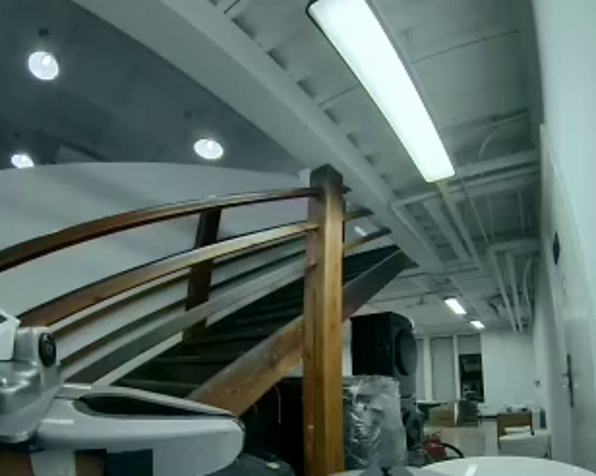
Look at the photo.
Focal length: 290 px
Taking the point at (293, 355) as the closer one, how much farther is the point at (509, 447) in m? 0.88
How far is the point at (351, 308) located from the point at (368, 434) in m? 0.80
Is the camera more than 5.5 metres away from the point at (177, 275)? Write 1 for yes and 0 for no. 0
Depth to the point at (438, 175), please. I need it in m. 1.58
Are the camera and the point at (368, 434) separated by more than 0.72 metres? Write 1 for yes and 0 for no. 1
